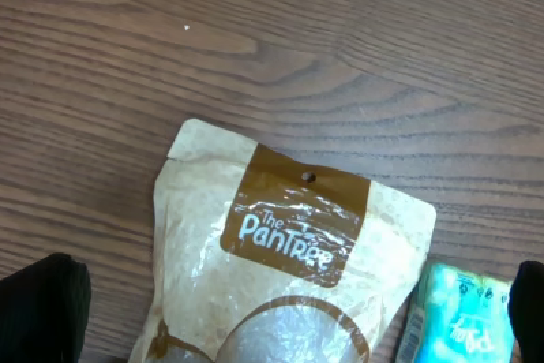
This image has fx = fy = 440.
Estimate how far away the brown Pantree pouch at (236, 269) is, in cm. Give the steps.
Physical size ≈ 13.3 cm
Edge pixels: (154, 241), (388, 322)
Size in the image = √((388 − 154)² + (322 − 241)²) = 248 px
Distance = focal length × physical size ÷ size in the image = 440 × 13.3 ÷ 248 = 23.6 cm
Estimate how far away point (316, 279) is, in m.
0.231
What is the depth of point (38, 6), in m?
0.262
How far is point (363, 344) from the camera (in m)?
0.231
